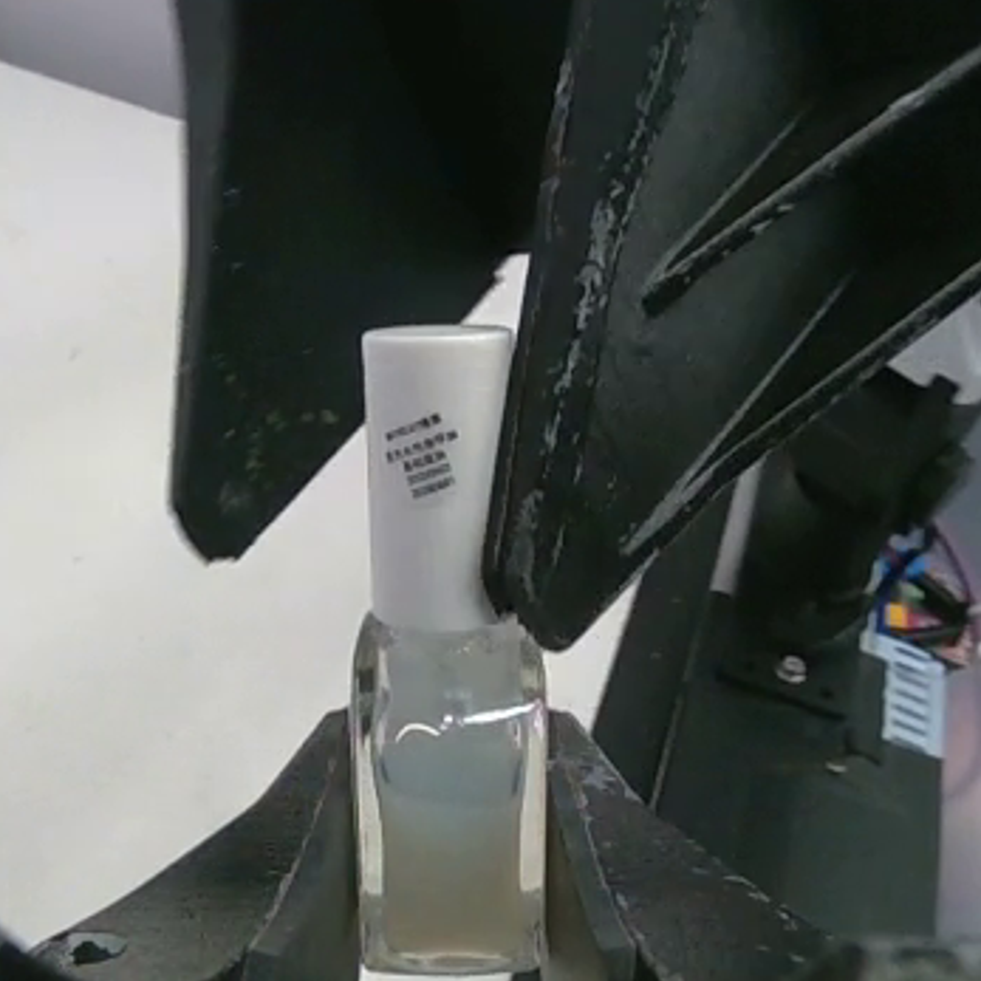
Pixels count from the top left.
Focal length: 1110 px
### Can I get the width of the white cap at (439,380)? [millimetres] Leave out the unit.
14

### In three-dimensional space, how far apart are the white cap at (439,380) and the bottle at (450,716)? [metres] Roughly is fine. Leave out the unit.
0.04

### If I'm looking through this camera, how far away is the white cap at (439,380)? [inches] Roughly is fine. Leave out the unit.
5

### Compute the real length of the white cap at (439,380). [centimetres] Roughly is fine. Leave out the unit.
3

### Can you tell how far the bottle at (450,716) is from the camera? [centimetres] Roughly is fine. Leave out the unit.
12

